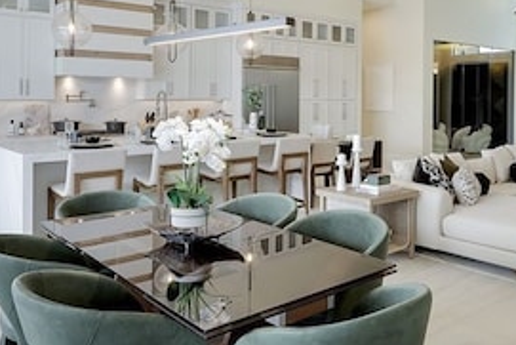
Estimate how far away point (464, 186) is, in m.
4.859
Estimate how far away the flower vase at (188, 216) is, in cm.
241.4
